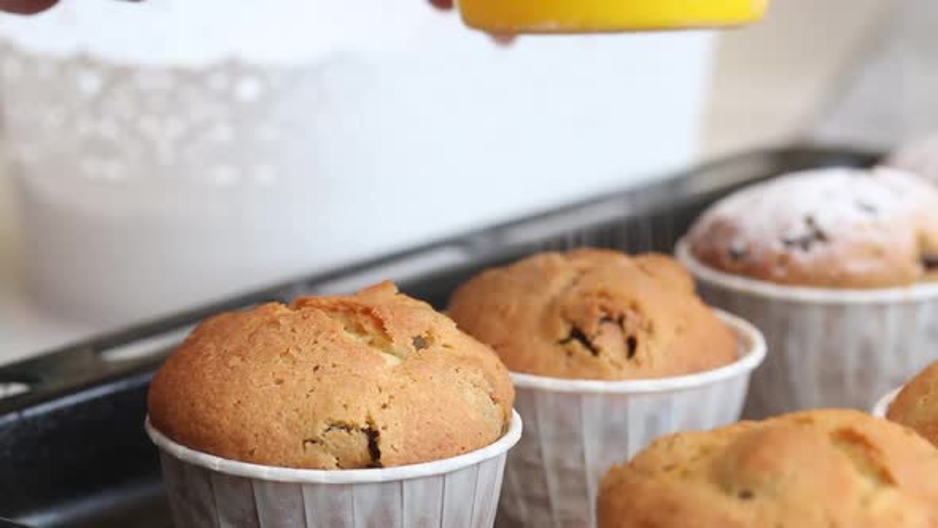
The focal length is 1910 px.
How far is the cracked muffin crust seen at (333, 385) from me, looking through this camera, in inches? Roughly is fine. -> 14 in
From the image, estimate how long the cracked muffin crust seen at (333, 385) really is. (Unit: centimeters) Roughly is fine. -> 7 cm
